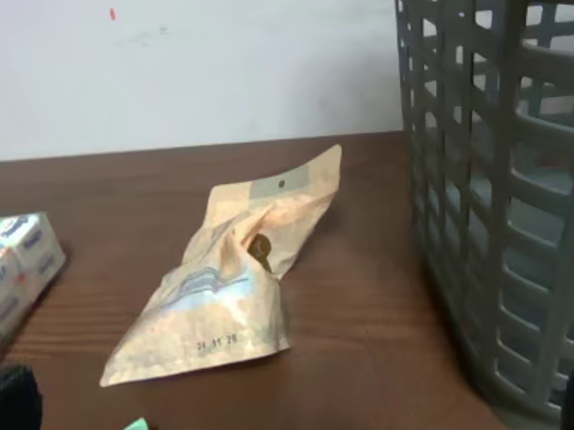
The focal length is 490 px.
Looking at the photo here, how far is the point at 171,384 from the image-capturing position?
1.015 feet

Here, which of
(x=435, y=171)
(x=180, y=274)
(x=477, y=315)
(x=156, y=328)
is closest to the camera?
(x=477, y=315)

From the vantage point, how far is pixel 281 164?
0.575 metres

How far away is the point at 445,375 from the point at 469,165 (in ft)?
0.472

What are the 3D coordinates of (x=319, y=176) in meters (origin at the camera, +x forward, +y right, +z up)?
(0.416, 0.028, 0.033)

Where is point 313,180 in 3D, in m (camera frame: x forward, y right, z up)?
(0.417, 0.023, 0.029)

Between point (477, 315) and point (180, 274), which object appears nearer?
point (477, 315)

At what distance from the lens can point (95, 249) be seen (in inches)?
17.76

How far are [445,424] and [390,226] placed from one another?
0.203 m

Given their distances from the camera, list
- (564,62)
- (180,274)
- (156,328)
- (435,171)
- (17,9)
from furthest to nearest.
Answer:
(17,9), (180,274), (156,328), (435,171), (564,62)

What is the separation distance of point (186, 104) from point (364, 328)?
39.2cm

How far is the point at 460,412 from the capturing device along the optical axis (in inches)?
10.97

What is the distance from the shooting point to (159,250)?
1.446ft

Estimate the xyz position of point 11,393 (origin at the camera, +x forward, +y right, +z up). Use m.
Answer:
(0.082, -0.048, -0.031)

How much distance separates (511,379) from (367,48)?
42.3 cm

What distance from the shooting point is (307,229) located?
392 millimetres

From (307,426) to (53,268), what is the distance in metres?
0.260

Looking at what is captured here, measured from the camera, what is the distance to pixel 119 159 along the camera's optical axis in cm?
62.6

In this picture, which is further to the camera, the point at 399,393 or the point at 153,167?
the point at 153,167

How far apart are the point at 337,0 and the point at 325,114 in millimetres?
134

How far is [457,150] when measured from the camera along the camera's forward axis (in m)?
0.238

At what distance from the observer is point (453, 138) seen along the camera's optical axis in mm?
238

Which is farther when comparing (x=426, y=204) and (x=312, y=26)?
(x=312, y=26)
